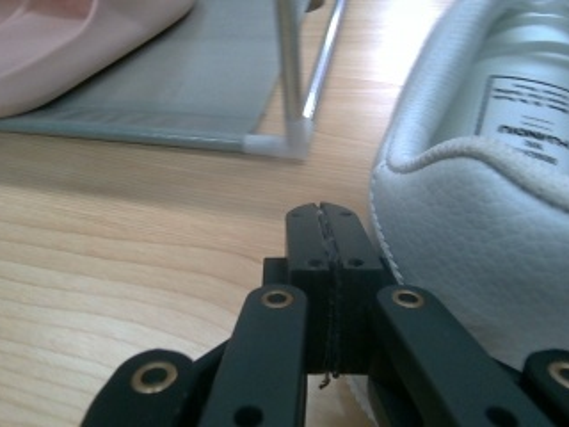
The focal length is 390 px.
Operator: Locate a rack post with one point. It may not be in the frame, in which case answer "None".
Robot: (294, 61)
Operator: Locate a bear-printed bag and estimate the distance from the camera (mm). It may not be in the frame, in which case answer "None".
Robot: None
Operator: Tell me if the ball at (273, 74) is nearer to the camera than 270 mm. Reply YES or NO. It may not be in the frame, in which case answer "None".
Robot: None
